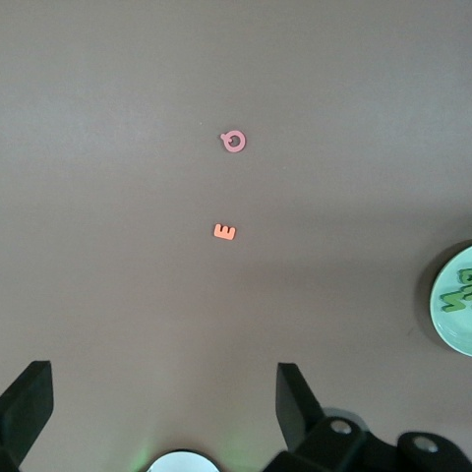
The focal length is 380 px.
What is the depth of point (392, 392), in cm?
66.0
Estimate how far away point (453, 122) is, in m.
0.569
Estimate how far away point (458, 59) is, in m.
0.553
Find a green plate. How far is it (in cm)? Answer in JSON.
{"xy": [465, 315], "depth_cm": 62.2}
